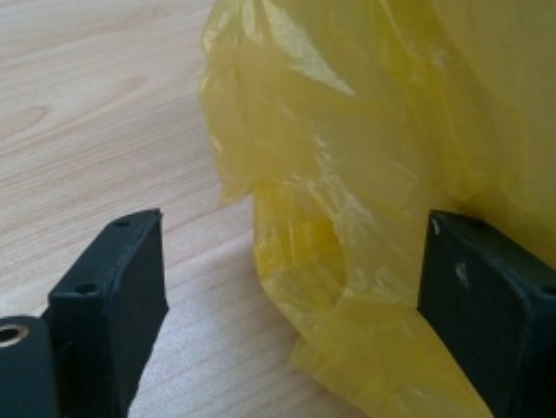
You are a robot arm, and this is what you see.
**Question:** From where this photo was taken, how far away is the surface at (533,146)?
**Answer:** About 92 millimeters

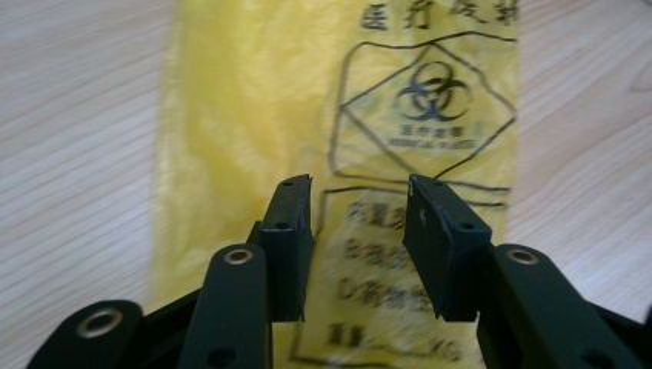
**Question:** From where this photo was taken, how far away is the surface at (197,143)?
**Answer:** About 116 millimeters

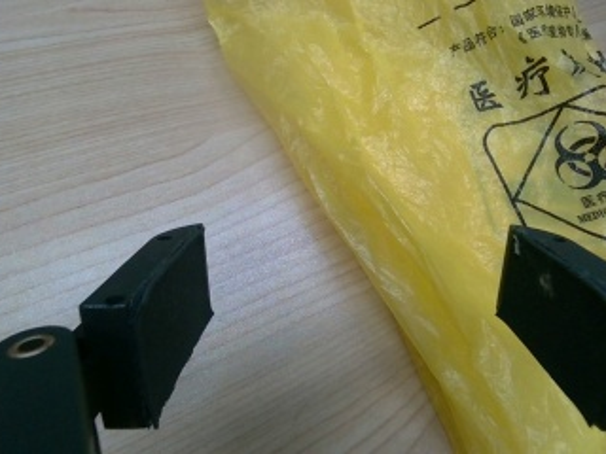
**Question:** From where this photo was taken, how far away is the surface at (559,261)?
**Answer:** About 77 millimeters

